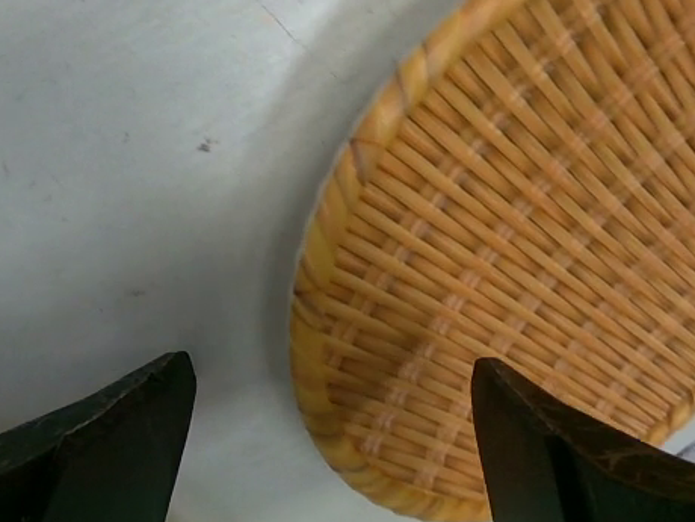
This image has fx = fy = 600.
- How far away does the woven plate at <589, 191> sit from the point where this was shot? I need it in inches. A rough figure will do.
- 6 inches
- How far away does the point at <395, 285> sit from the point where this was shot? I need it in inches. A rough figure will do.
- 6 inches
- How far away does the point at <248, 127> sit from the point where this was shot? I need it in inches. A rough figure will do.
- 5 inches
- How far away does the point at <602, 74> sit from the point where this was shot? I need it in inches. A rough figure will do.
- 6 inches
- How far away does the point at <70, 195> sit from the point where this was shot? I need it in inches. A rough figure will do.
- 5 inches
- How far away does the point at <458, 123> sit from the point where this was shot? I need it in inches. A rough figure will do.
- 5 inches
